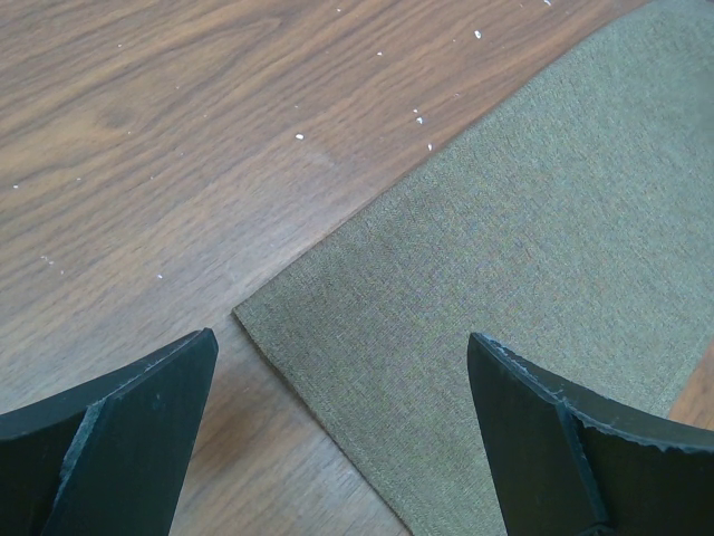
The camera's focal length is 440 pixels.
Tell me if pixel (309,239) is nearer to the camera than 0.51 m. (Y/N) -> Y
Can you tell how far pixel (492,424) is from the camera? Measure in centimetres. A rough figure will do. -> 12
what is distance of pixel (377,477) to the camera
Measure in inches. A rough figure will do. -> 9
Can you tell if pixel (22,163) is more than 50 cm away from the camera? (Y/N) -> N
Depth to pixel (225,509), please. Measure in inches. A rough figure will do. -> 8
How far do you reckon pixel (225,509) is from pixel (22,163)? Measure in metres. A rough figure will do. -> 0.19
